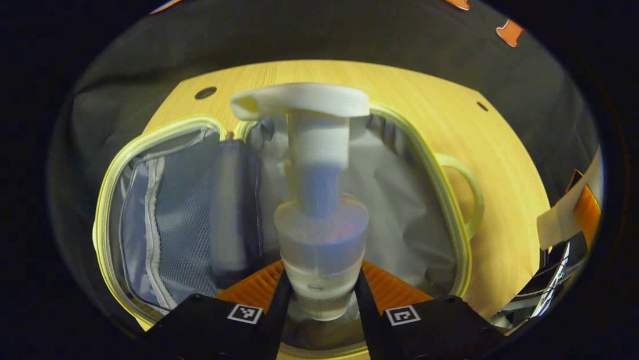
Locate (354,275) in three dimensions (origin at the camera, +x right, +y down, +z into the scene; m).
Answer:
(0.021, 0.065, 0.098)

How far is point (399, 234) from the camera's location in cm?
19.1

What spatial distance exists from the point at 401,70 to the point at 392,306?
68.1 centimetres

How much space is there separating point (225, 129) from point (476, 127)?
0.635 m

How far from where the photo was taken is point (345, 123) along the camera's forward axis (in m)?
0.067

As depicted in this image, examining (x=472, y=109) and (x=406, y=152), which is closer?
(x=406, y=152)

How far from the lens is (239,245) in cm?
13.6

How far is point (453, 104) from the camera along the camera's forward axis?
42.9cm

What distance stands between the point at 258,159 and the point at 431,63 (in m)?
0.630

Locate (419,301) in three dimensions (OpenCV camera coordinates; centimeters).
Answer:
(5.4, 7.5, 7.0)

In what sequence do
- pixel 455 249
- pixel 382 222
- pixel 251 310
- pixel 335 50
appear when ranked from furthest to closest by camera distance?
pixel 335 50, pixel 382 222, pixel 455 249, pixel 251 310

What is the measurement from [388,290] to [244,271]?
4.27 inches

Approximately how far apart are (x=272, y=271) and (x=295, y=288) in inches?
0.93

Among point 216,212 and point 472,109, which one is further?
point 472,109

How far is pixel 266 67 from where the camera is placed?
41.0 cm

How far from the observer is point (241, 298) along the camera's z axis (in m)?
0.077

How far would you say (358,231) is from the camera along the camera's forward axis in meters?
0.080

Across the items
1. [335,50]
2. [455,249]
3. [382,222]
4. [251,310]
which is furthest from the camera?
[335,50]

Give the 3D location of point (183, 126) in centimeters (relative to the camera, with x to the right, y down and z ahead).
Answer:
(-20.1, -9.1, 21.1)

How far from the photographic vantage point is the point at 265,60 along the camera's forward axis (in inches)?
15.77

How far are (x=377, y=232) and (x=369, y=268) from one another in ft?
0.263

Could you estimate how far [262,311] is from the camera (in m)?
0.065

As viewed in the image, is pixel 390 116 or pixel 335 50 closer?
pixel 390 116
